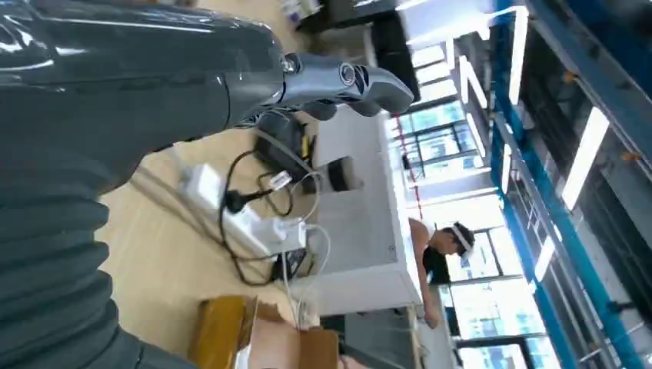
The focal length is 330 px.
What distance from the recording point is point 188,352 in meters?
0.380

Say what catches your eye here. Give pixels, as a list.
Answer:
- box [224, 331]

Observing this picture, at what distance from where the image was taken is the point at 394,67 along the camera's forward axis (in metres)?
1.018

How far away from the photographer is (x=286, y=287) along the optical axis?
59.8 cm
